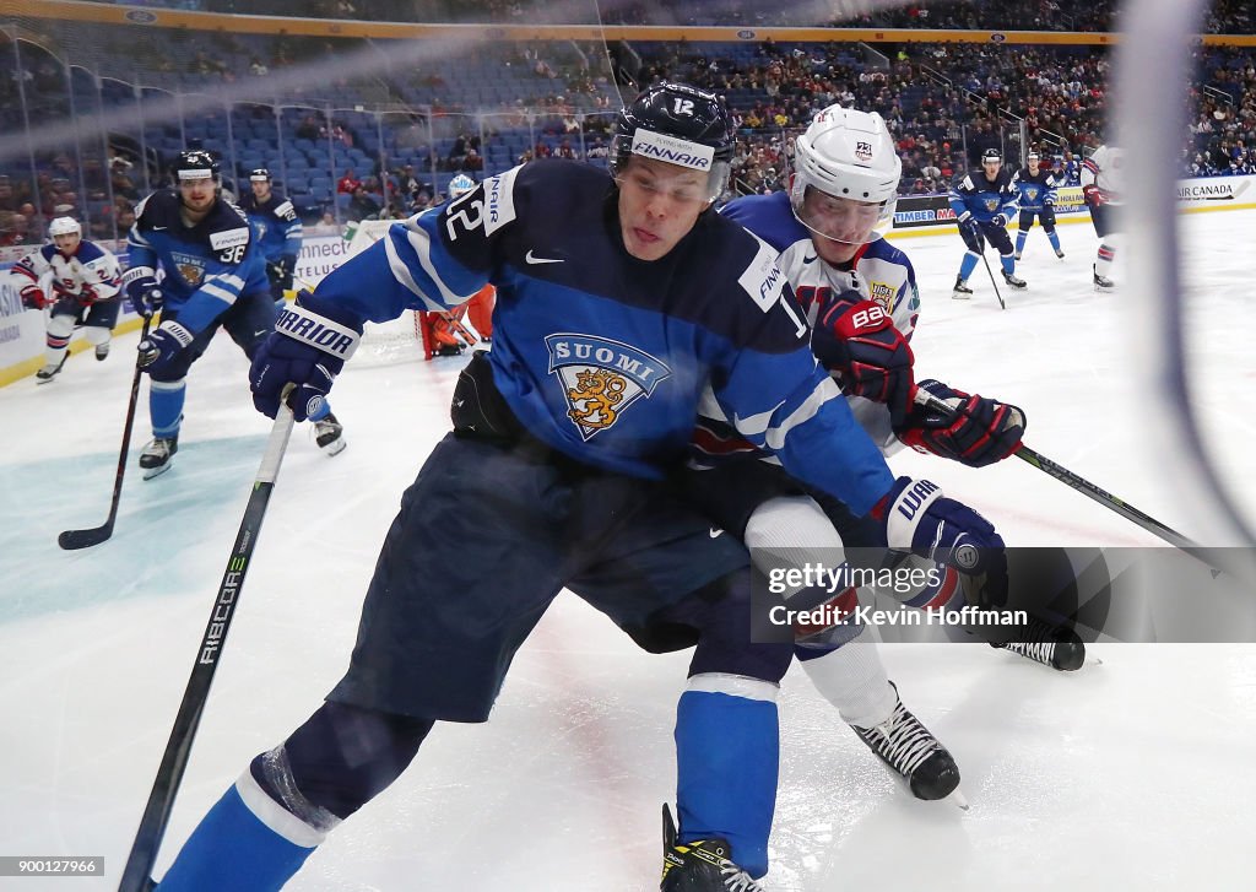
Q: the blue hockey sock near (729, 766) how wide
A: 0.16 m wide.
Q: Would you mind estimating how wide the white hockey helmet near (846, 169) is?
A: About 0.23 m, judging by the image.
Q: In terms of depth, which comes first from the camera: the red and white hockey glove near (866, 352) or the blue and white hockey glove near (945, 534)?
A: The blue and white hockey glove is closer.
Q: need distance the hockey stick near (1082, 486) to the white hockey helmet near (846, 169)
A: 1.04 m or so.
